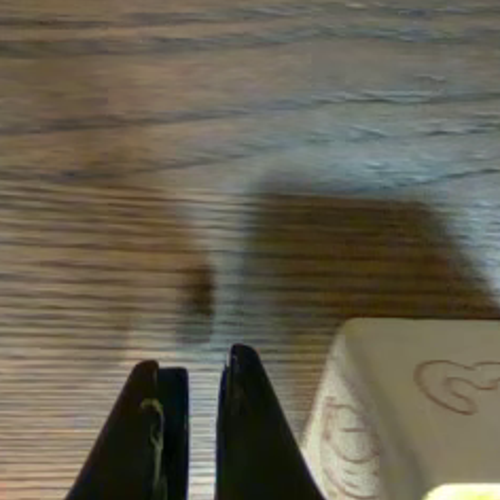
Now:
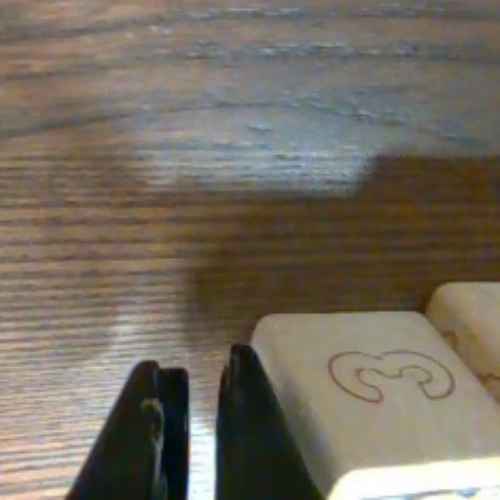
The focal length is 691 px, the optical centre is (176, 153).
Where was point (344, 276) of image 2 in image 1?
out of view
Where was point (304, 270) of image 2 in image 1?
out of view
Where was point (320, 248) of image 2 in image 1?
out of view
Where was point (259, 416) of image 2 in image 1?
on the gripper
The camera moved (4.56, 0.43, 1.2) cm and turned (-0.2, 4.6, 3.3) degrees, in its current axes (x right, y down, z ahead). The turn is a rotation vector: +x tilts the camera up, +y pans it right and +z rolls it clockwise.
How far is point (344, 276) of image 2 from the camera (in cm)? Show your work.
Match in image 1: out of view, so can't triangulate
Depth by eye ~ 10.7 cm
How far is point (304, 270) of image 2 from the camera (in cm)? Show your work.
Match in image 1: out of view, so can't triangulate
Depth by eye ~ 10.5 cm
